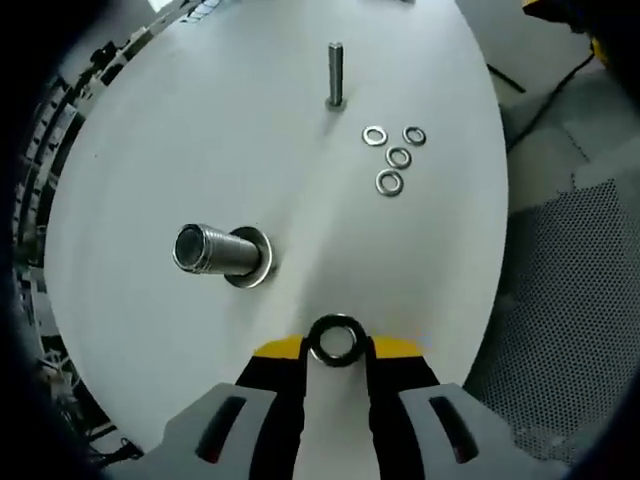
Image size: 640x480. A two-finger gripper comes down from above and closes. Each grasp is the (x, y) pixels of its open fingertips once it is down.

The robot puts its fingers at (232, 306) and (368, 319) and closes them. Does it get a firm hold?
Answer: No

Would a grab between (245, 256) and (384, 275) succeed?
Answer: No

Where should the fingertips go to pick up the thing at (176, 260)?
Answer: [[216, 305], [246, 204]]

